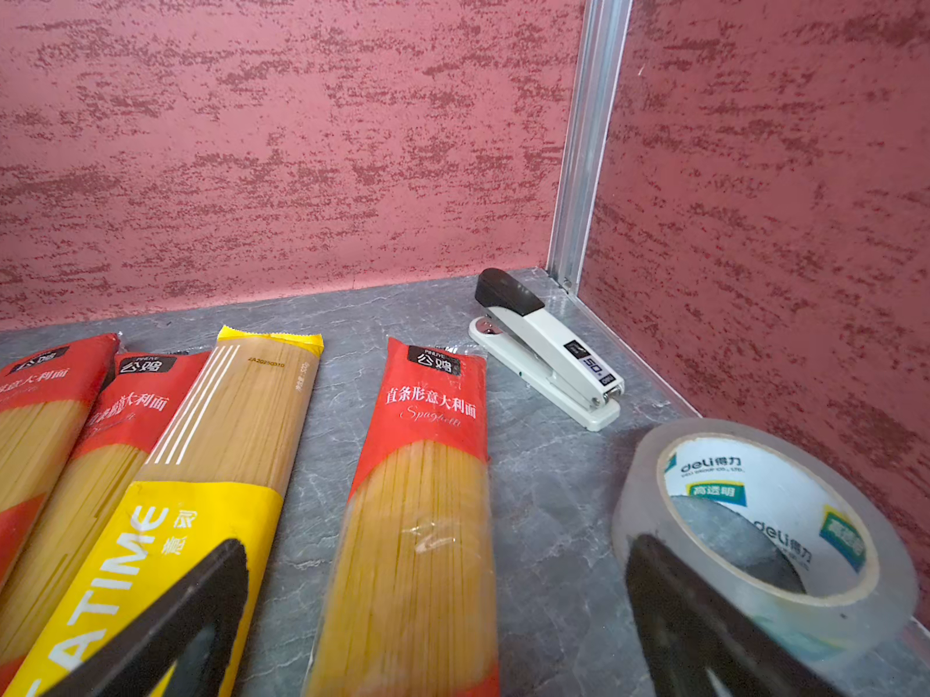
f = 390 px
<question>Would the white stapler have a smaller row number than the yellow spaghetti pack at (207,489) in an image array where row 0 is the top?</question>
<answer>yes</answer>
<question>Would a right-to-left scan of this photo reach the white stapler before the yellow spaghetti pack?</question>
<answer>yes</answer>
<question>If the yellow spaghetti pack is struck on the side facing toward the white stapler, which way does it get knocked from the camera's view, left or right?</question>
<answer>left</answer>
